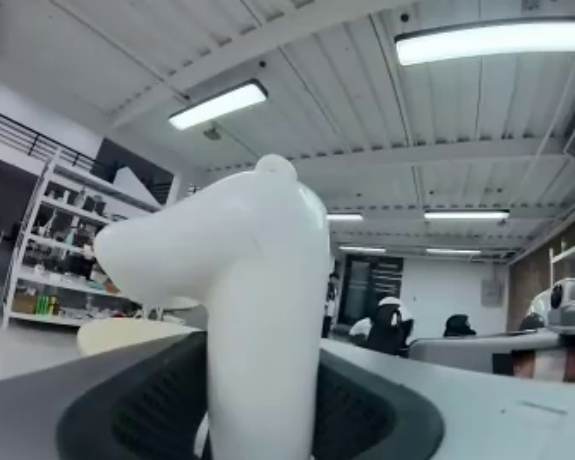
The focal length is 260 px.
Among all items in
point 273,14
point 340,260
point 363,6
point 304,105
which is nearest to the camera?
point 363,6

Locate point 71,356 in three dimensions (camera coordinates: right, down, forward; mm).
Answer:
(-1999, 1271, 1829)

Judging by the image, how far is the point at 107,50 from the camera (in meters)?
1.75

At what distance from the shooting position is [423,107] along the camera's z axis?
218.6 cm

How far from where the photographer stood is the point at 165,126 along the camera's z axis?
10.163ft

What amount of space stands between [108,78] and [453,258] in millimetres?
7301

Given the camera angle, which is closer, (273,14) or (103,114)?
(273,14)

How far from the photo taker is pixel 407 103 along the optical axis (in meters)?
2.19

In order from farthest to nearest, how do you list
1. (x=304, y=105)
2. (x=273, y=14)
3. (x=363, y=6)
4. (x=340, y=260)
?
(x=340, y=260) → (x=304, y=105) → (x=273, y=14) → (x=363, y=6)

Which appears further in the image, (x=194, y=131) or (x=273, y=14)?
(x=194, y=131)

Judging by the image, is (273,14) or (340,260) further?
(340,260)

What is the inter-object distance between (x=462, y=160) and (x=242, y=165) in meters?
3.03

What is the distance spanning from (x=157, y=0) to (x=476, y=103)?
2.78 meters

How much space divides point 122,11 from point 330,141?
99.78 inches

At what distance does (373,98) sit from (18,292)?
4027 millimetres

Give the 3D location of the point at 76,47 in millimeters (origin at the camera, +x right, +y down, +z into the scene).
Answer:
(-2012, -1801, 1646)

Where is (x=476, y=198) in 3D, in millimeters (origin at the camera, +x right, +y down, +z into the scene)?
(3040, -456, 3775)

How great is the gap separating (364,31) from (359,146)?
159.0 cm

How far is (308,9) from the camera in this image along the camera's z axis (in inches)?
53.46

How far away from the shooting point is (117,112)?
2.76 m

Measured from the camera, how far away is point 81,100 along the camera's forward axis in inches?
98.24

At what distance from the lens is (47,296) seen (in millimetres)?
2057

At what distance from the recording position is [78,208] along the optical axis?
2309 mm
